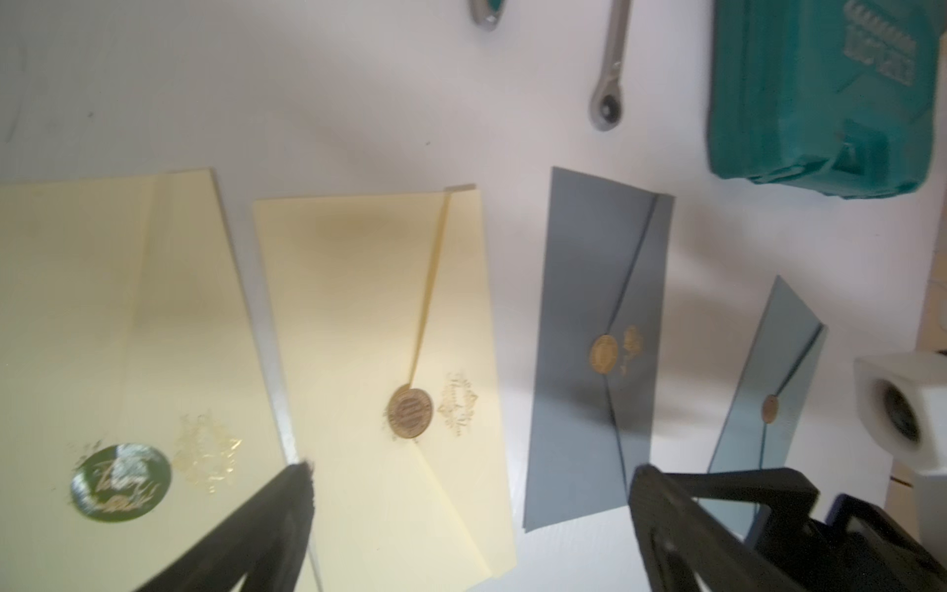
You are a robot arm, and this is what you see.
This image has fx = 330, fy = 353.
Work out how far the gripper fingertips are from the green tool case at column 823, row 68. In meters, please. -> 0.333 metres
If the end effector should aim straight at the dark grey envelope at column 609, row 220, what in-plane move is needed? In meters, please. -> 0.094 metres right and 0.029 metres up
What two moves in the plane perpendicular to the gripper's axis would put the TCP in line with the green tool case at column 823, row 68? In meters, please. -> 0.239 metres right and 0.116 metres up
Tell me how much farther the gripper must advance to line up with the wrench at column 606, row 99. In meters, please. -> 0.184 metres
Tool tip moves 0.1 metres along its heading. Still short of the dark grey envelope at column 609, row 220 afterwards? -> yep
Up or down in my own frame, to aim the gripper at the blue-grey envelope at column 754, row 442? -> down
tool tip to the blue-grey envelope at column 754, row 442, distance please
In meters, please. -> 0.355 metres
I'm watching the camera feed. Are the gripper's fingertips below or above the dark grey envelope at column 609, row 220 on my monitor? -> below
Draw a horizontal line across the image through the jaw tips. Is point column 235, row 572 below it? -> yep
